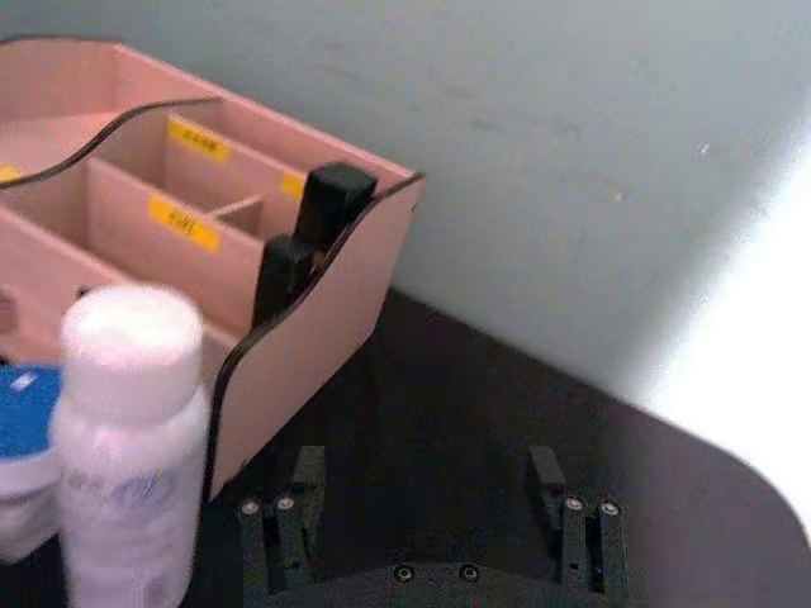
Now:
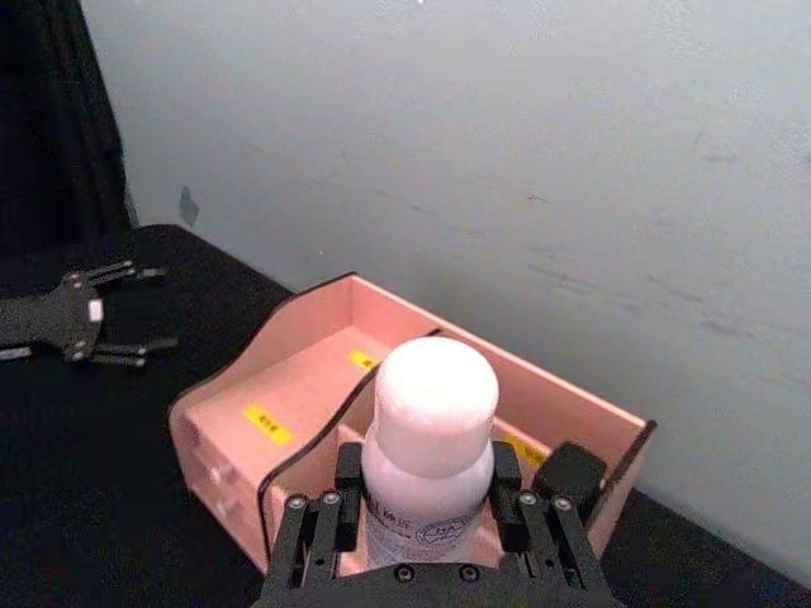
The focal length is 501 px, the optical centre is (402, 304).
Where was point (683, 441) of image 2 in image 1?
[447, 241]
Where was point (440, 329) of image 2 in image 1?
[220, 99]
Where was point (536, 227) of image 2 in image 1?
[327, 20]
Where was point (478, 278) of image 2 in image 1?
[266, 82]
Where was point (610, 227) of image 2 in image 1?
[396, 19]
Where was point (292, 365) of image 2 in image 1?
[29, 126]
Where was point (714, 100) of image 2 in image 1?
out of view
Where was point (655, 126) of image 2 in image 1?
out of view
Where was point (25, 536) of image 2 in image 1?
out of view
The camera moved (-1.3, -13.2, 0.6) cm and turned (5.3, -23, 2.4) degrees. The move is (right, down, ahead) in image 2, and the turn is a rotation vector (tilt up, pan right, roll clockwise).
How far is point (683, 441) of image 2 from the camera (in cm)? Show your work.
Match in image 1: (447, 241)
Lens distortion: small
Without the rotation = (447, 241) rotated by (-5.3, 23, -2.4) degrees = (666, 277)
Parallax in y = 277 - 441 = -164 px
Pixels from centre = 277 - 304 = -27 px
Depth = (focal length × move down - pixels from centre × move ahead) / parallax = (501 × (-13.2) - (-27) × 0.6) / (-164) = (-6613.2 - (-16.2)) / (-164) = -6597 / (-164) = 40.2 cm
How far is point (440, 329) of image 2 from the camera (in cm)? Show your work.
Match in image 1: (220, 99)
Lens distortion: small
Without the rotation = (220, 99) rotated by (-5.3, 23, -2.4) degrees = (424, 165)
Parallax in y = 165 - 329 = -164 px
Pixels from centre = 165 - 304 = -139 px
Depth = (focal length × move down - pixels from centre × move ahead) / parallax = (501 × (-13.2) - (-139) × 0.6) / (-164) = (-6613.2 - (-83.4)) / (-164) = -6529.8 / (-164) = 39.8 cm
